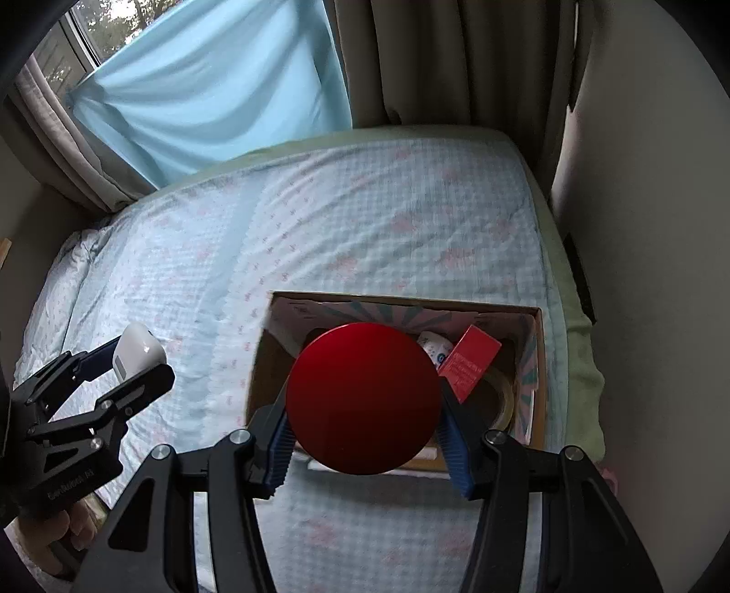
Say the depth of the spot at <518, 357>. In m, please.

0.31 m

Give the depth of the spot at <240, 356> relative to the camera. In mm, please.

425 mm

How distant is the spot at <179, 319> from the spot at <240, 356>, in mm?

201 mm

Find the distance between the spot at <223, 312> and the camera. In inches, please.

18 in

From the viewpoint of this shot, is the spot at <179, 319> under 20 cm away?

no

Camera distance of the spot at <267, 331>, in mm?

322 mm

